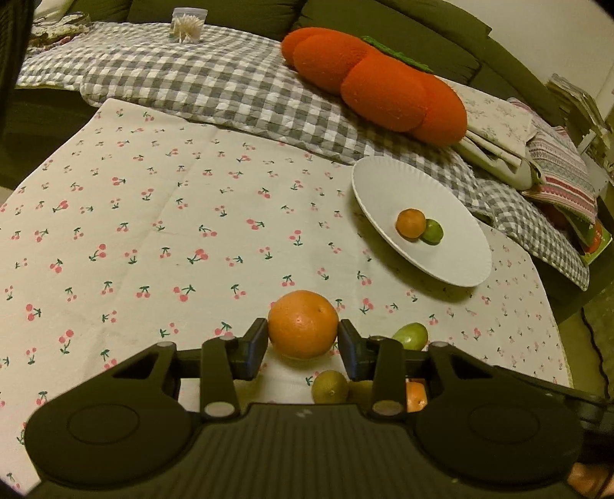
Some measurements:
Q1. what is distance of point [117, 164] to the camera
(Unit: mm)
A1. That's 254 mm.

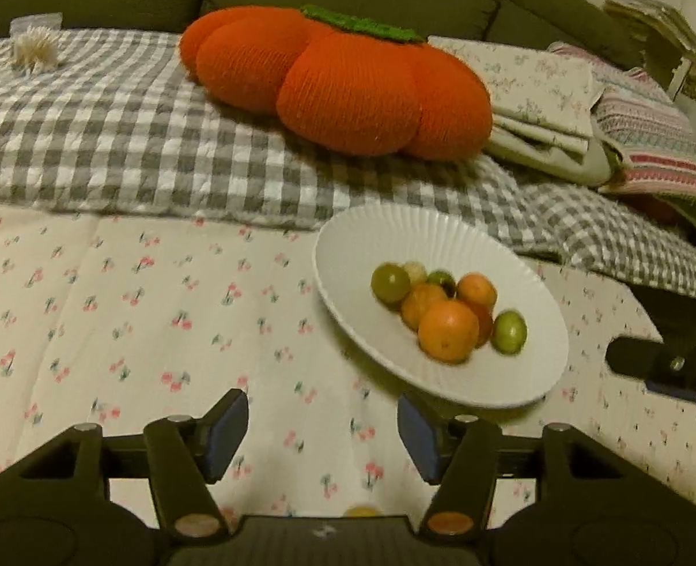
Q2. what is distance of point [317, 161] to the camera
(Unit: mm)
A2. That's 391 mm.

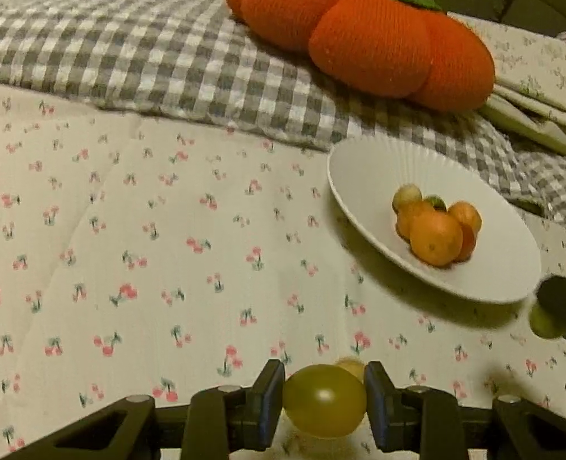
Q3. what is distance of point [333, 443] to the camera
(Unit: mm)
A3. That's 202 mm.

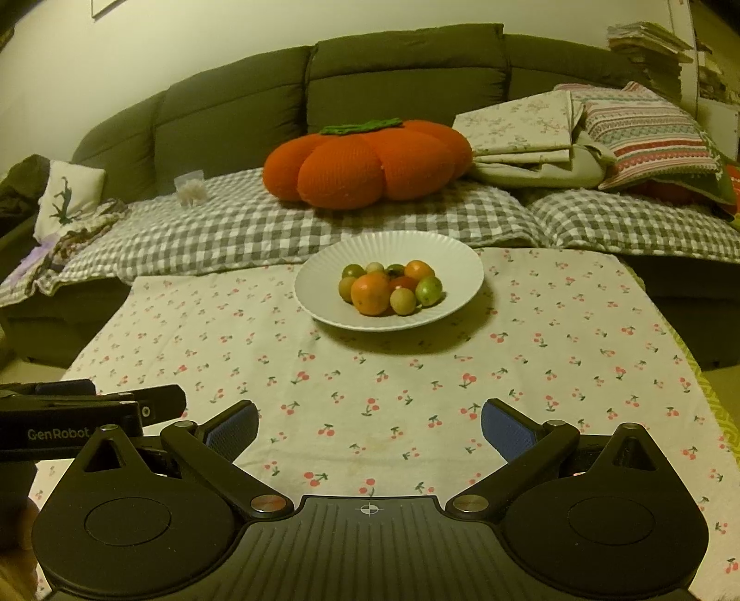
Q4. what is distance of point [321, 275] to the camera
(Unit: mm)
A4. That's 416 mm.

